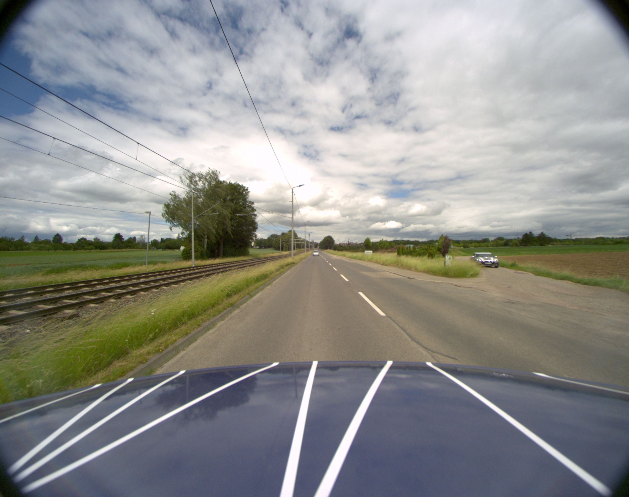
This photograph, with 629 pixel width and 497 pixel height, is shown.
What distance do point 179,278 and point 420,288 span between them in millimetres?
13811

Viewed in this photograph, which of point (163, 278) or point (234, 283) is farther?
point (163, 278)

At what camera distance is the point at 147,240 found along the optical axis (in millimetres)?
21258

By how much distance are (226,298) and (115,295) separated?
6.13 metres

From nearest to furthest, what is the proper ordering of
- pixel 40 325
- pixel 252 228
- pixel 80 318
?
pixel 40 325 < pixel 80 318 < pixel 252 228

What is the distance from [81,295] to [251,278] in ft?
22.4

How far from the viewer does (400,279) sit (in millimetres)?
12660

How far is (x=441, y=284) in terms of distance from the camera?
11.0 m

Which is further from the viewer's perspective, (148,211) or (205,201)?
(205,201)

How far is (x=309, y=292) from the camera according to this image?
875 centimetres

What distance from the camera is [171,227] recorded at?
39847mm

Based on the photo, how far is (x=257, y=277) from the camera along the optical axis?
9285 millimetres

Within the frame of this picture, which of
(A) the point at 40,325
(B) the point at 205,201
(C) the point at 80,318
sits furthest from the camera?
(B) the point at 205,201

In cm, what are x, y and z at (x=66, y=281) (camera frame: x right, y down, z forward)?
(-1420, 173, 1259)

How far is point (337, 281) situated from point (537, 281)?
33.3ft

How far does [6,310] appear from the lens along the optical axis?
6760 millimetres

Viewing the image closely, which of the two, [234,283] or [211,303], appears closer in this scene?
[211,303]

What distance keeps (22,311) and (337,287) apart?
10.1 metres

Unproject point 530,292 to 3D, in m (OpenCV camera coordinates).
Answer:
(8.49, 1.63, 8.73)

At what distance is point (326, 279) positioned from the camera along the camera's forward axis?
484 inches

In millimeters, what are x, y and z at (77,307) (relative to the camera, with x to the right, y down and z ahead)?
(-7120, 1678, 6605)

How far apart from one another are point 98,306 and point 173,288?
3379 mm

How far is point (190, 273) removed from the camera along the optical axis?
56.8ft
